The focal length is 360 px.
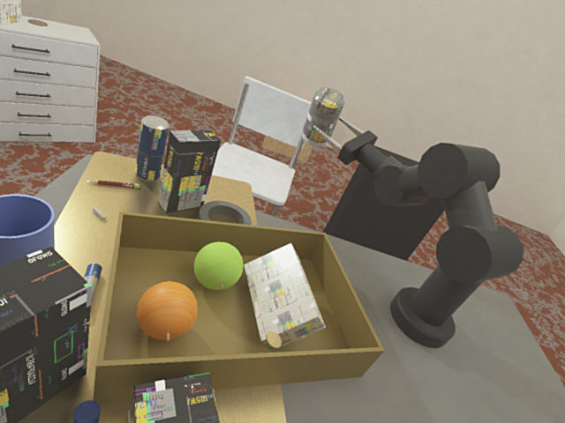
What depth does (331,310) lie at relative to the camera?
0.65 m

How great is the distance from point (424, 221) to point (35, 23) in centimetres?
249.9

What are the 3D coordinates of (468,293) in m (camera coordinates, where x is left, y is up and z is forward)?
(-0.323, -0.143, 0.617)

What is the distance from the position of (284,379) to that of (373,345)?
144 mm

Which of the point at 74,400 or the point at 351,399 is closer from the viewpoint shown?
the point at 74,400

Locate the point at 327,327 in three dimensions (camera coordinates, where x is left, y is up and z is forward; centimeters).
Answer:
(-7.9, -20.2, 61.8)

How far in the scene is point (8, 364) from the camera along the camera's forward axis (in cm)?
31.2

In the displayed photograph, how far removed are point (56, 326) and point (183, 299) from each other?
0.523 ft

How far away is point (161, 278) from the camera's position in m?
0.58

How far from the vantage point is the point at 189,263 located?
2.051 ft

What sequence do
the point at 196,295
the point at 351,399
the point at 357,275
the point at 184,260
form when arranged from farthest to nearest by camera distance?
the point at 357,275 > the point at 184,260 > the point at 196,295 > the point at 351,399

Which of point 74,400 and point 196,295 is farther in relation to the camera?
point 196,295

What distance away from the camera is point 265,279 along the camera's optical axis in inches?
23.15

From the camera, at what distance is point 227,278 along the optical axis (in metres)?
0.56

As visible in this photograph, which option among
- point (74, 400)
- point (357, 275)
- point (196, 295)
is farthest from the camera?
point (357, 275)

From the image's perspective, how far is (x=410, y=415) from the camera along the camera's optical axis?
1.771ft

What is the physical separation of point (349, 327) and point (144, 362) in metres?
0.34

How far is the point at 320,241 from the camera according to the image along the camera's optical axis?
718mm

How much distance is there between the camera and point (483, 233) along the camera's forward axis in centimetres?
55.9

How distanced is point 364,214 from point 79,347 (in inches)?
74.76

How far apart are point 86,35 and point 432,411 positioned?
2.50m

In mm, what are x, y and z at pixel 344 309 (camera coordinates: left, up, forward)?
(-108, -171, 616)
